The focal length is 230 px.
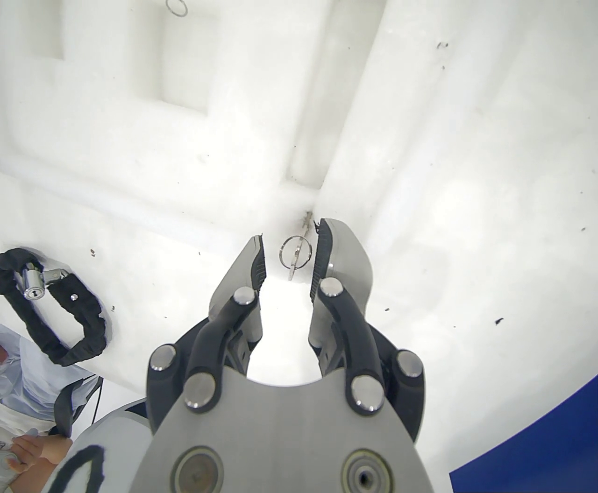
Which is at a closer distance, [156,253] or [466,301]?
[466,301]

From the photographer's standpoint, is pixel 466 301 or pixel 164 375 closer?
pixel 164 375

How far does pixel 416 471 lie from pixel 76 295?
1.156 ft

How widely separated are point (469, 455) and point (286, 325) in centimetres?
32.8

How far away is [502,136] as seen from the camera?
0.400 feet

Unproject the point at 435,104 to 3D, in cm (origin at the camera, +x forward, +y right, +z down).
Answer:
(11.5, 7.9, -7.2)

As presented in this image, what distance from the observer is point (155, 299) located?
249mm

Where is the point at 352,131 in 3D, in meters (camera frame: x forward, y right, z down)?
(0.130, 0.036, -0.063)

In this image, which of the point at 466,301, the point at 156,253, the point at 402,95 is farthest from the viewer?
the point at 156,253

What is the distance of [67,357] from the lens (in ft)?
1.062

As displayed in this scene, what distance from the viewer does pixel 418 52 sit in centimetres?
10.6

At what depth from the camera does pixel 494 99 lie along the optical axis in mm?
114

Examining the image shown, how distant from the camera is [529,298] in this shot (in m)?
0.160

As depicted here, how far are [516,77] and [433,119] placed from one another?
5.1cm

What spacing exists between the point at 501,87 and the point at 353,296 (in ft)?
0.466

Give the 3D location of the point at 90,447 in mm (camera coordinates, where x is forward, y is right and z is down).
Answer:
(381, -390, 408)

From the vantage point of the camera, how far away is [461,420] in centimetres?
23.6

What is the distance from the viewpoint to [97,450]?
379 mm

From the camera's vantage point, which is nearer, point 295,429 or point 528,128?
point 295,429

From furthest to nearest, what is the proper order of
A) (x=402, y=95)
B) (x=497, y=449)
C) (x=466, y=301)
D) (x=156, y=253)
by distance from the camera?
(x=497, y=449) → (x=156, y=253) → (x=466, y=301) → (x=402, y=95)

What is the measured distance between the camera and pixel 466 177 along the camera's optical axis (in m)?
0.136

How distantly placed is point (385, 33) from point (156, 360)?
0.174m

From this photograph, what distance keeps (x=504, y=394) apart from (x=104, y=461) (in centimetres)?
64.6
